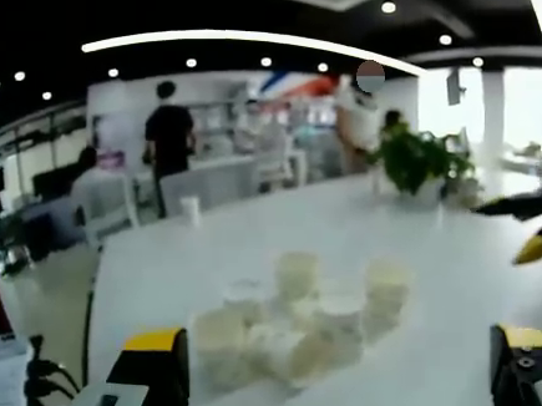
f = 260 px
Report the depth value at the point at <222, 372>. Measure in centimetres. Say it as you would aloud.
twenty-six centimetres
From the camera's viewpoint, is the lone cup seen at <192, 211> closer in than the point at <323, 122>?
yes
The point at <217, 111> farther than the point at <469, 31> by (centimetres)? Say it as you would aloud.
two hundred twenty-five centimetres
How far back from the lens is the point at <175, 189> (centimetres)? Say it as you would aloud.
one hundred six centimetres
